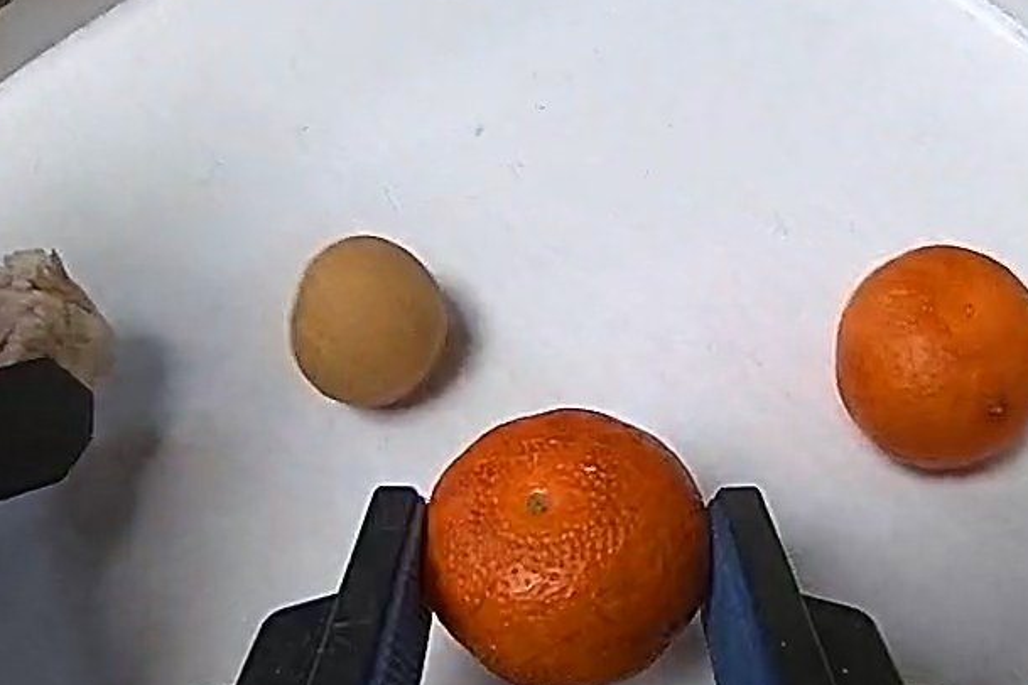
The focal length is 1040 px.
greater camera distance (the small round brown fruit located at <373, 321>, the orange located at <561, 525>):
the small round brown fruit
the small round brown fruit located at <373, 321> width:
23 mm
